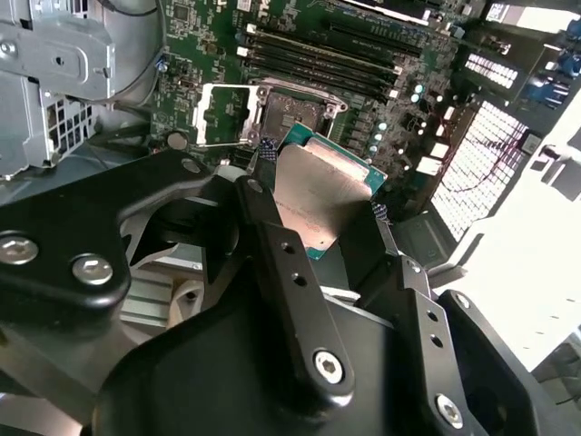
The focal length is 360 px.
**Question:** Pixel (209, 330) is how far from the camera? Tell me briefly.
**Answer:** 66 mm.

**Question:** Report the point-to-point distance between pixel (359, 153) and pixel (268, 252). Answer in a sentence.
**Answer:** I get 333 mm.

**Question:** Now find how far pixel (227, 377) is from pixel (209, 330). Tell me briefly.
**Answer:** Around 10 mm, point to point.

